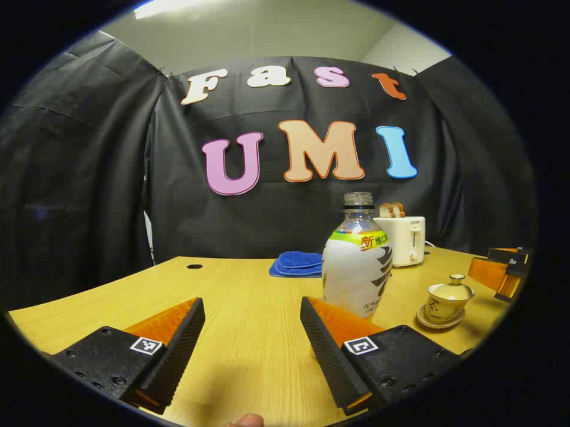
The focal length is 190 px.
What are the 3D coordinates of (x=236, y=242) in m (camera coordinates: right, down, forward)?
(-0.205, 0.142, 0.775)

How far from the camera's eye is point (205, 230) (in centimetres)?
76.6

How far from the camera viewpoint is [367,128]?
31.61 inches

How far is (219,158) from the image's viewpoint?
778 millimetres

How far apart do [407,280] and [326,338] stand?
433mm

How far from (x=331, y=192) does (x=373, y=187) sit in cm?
20.6

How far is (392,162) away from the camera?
2.529ft

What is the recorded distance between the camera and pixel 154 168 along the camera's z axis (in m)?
0.73

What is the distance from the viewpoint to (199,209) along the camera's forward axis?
30.12 inches

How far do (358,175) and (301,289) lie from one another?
0.62 m

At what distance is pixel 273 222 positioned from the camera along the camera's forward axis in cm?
78.2

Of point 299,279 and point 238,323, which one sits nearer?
point 238,323

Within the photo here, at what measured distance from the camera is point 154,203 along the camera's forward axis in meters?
0.73

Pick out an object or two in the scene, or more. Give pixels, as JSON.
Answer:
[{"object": "lidded teacup", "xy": [449, 298]}, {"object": "uncapped water bottle", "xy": [358, 261]}]

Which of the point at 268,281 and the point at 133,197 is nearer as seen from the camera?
the point at 268,281

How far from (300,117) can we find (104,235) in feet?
3.55

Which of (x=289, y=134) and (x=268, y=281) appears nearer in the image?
(x=268, y=281)

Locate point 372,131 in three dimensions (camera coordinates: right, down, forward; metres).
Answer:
(0.458, -0.462, 0.804)
